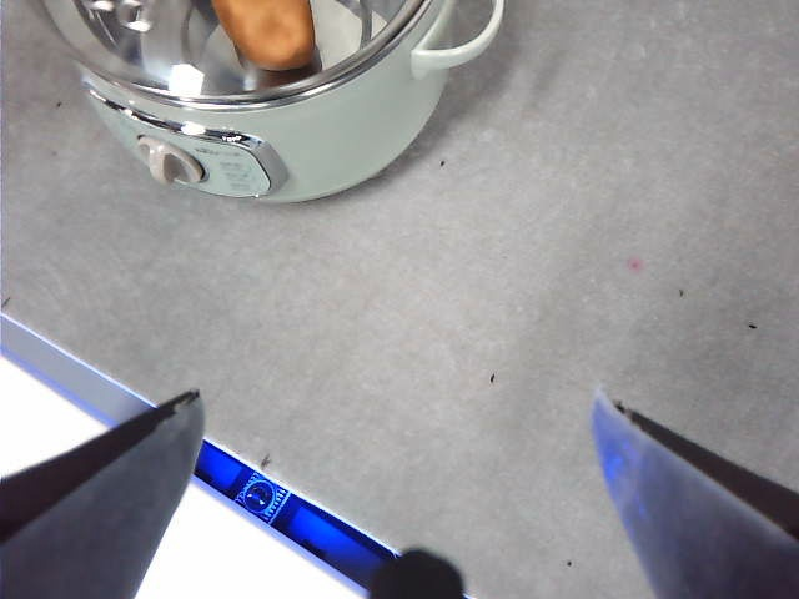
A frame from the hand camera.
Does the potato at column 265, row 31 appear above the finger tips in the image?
Yes.
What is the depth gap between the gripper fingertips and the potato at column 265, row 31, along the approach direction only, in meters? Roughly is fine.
0.25 meters or so.
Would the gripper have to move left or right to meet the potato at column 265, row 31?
Looks like left.
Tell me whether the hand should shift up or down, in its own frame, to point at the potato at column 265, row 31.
It's up in the gripper's frame.
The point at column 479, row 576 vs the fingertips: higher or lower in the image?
The point at column 479, row 576 is lower in the image.
